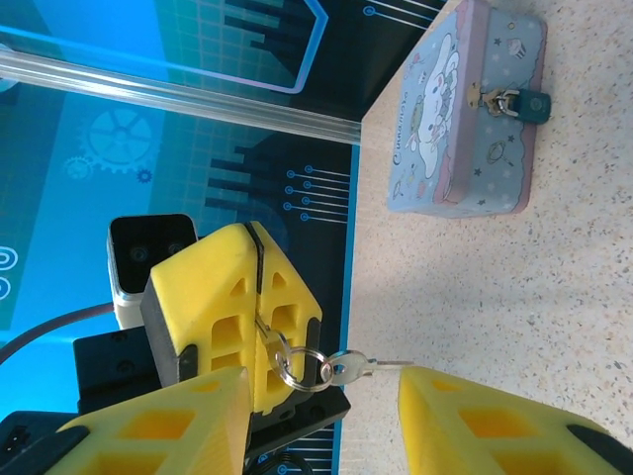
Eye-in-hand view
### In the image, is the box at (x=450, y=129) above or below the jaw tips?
The box at (x=450, y=129) appears above the jaw tips in the image.

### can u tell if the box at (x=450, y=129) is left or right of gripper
For the box at (x=450, y=129), it's right.

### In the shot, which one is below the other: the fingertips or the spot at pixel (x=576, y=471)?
The spot at pixel (x=576, y=471) appears below the fingertips in the shot.

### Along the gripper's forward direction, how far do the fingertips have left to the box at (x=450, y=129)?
25.6 cm ahead.

